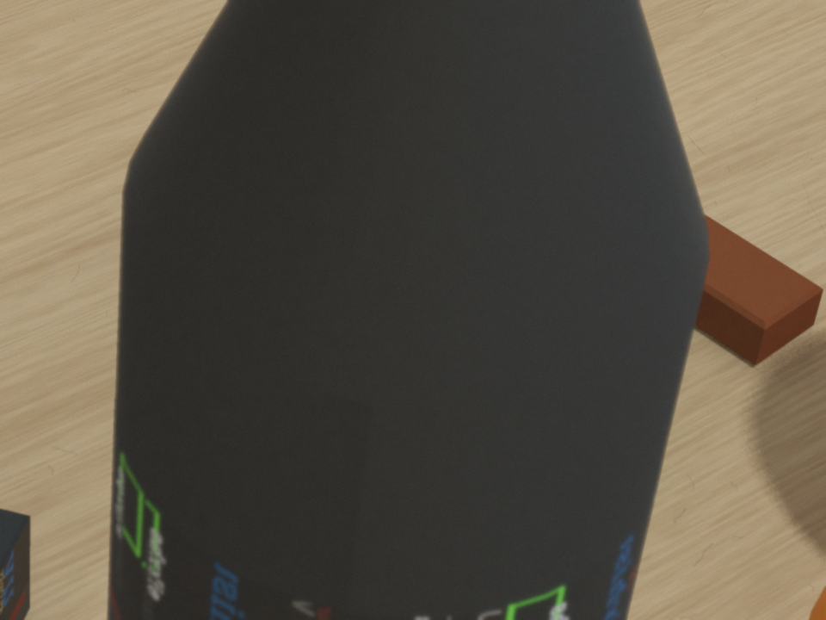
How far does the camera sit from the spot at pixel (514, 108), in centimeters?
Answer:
approx. 27.9 centimeters
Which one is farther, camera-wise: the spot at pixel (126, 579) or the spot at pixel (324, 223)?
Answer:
the spot at pixel (126, 579)
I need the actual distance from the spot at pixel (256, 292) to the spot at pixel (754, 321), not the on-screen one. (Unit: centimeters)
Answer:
approx. 30.8 centimeters
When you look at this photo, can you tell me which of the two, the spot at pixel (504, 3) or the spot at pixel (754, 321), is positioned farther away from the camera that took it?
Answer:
the spot at pixel (754, 321)
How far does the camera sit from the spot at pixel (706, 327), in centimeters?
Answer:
approx. 59.3 centimeters
